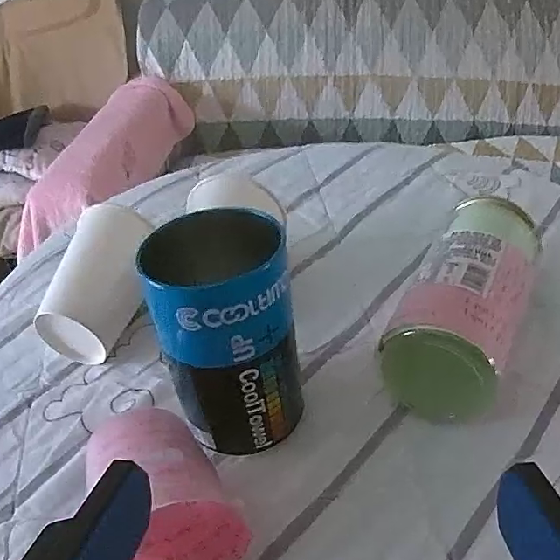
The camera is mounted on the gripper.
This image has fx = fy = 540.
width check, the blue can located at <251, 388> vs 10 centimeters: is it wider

No

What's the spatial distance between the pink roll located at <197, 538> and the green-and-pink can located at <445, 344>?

13.8 centimeters

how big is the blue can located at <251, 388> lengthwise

11.9 centimeters

